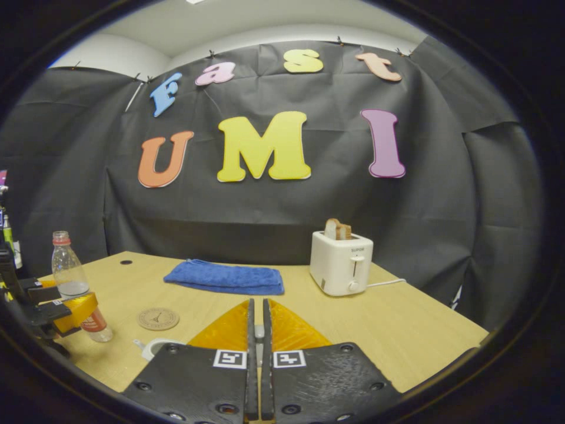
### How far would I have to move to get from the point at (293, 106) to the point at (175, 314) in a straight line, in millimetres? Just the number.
879

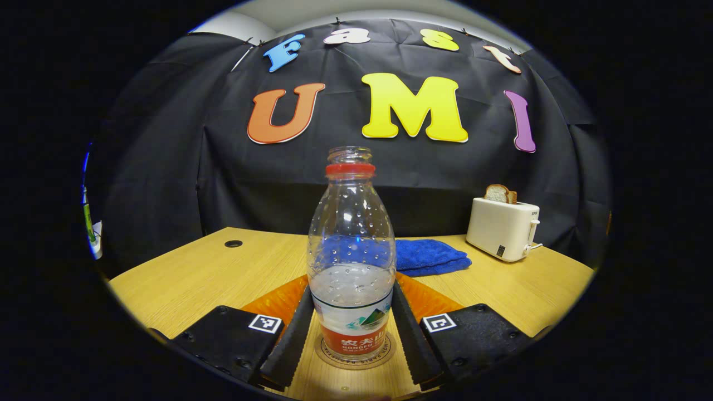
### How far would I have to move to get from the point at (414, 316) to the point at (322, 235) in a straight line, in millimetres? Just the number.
75

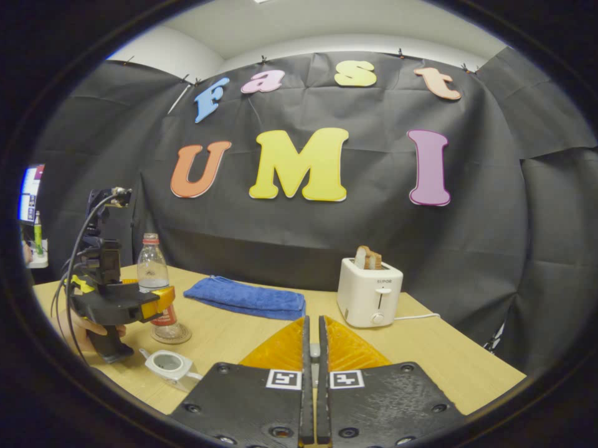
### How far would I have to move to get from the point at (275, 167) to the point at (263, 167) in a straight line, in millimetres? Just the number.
49

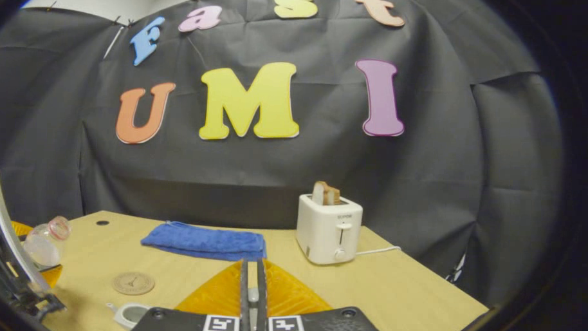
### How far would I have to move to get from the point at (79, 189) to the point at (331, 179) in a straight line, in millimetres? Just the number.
1164

